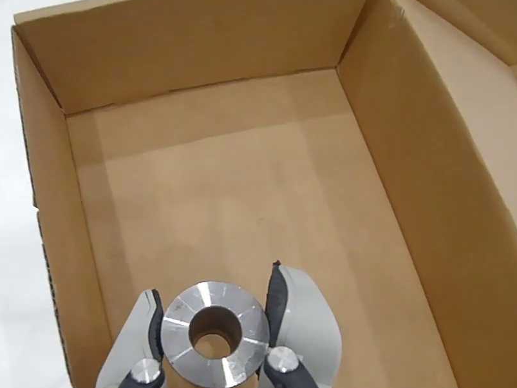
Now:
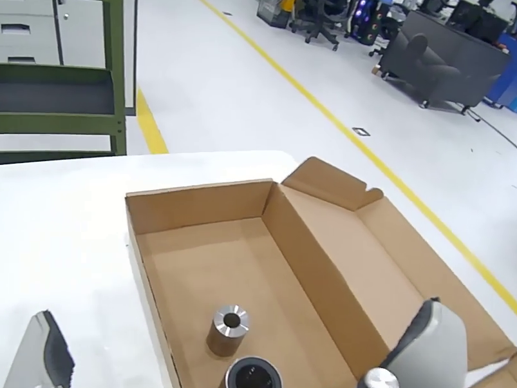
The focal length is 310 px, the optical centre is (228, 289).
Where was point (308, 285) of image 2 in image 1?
[416, 235]
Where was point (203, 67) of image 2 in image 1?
out of view
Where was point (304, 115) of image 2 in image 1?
out of view
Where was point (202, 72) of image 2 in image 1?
out of view
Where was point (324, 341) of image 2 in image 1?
[429, 353]
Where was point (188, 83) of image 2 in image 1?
out of view
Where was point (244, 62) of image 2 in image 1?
out of view
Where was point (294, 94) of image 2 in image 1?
out of view
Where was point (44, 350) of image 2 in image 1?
moved
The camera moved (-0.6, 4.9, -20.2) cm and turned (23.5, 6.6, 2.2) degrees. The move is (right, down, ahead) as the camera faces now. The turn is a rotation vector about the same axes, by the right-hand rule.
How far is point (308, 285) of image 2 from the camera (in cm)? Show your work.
Match in image 1: (416, 235)
Lens distortion: too large to triangulate
Depth by eye ≈ 40.9 cm
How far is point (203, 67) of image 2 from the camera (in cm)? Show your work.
Match in image 1: out of view, so can't triangulate
Depth by eye ≈ 231.0 cm
